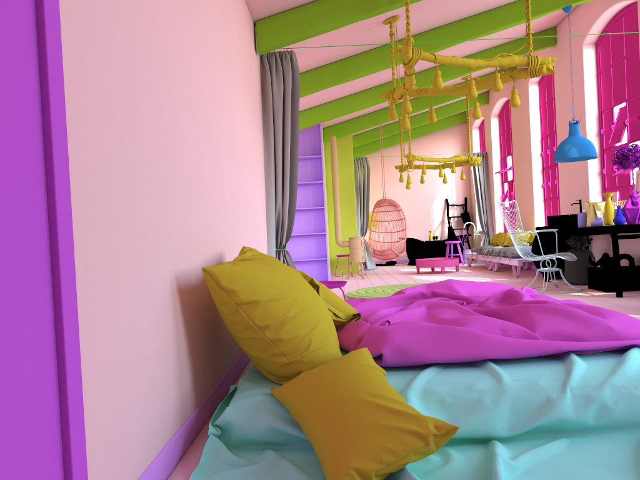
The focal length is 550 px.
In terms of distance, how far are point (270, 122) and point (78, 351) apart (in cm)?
440

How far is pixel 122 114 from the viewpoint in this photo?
5.95 feet

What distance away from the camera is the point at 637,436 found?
218 centimetres

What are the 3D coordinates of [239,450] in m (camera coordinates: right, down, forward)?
(-0.33, 0.83, 2.27)

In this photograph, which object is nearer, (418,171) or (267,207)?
(267,207)

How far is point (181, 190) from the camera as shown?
2.47 m

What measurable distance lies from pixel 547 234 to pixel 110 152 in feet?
25.1

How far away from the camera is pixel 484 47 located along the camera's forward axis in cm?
904

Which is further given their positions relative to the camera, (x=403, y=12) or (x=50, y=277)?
(x=403, y=12)

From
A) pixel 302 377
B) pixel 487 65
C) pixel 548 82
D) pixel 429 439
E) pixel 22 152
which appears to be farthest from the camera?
pixel 548 82

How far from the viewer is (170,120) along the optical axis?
7.75 feet

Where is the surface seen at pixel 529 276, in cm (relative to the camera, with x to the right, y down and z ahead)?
(356, 51, 944)

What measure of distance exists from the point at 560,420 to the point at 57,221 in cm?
193

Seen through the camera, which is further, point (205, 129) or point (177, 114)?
point (205, 129)

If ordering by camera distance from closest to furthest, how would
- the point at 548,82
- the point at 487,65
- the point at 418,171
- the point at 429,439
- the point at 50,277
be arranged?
the point at 50,277
the point at 429,439
the point at 487,65
the point at 548,82
the point at 418,171

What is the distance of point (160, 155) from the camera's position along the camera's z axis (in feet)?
7.18

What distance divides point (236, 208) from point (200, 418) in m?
1.67

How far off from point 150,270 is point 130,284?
0.65 ft

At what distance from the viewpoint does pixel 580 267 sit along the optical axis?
7.66 meters

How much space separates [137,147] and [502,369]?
1.79 m

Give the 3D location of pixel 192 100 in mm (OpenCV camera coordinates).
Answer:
(-633, -724, 2759)

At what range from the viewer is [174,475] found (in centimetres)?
206

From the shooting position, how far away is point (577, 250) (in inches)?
306
